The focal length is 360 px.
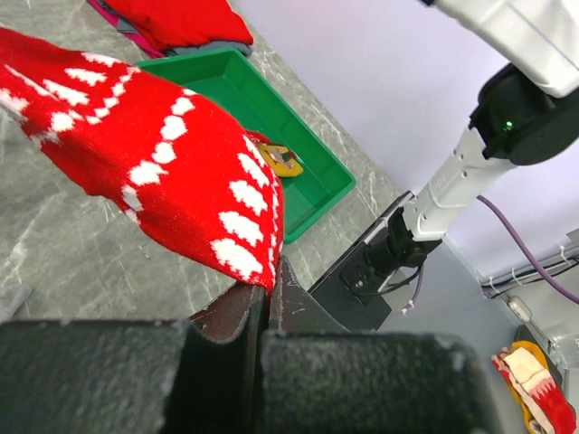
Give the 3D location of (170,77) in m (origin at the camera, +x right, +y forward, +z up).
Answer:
(-0.207, 0.618, 0.250)

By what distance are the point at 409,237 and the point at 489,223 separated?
38.1 centimetres

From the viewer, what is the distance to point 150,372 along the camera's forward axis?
31mm

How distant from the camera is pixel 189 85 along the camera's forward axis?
0.669 m

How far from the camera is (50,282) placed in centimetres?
39.4

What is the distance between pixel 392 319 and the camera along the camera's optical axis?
25.00 inches

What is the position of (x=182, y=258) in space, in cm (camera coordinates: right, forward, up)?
(-14.7, 49.0, -5.4)

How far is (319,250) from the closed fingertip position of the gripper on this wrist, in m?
0.488

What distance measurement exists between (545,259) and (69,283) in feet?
2.856

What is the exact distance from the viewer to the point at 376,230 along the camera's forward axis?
736 millimetres

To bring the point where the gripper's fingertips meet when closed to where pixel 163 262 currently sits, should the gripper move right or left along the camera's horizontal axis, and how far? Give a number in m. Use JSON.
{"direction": "left", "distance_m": 0.161}

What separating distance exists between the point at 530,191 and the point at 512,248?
147 mm

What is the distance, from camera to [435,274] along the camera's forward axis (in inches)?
30.31

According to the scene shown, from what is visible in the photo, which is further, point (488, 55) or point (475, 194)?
point (488, 55)

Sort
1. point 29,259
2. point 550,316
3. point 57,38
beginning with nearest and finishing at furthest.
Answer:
point 29,259, point 57,38, point 550,316

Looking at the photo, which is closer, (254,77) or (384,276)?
(384,276)

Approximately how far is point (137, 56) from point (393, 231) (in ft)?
1.819

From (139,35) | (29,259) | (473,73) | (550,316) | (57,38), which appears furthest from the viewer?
(550,316)

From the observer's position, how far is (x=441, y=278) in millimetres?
776

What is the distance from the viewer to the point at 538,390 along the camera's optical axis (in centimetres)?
67.9

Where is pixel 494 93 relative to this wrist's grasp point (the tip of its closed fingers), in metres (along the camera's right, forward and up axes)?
(0.225, 0.224, 0.152)

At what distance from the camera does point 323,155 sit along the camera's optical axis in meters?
0.697

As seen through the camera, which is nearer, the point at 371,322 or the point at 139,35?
the point at 371,322

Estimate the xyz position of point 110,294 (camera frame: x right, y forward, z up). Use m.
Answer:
(-0.212, 0.420, -0.090)

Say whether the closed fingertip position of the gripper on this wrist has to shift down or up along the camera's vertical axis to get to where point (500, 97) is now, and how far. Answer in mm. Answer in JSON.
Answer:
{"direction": "up", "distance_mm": 145}

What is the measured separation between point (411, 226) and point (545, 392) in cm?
47.1

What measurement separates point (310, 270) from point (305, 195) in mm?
156
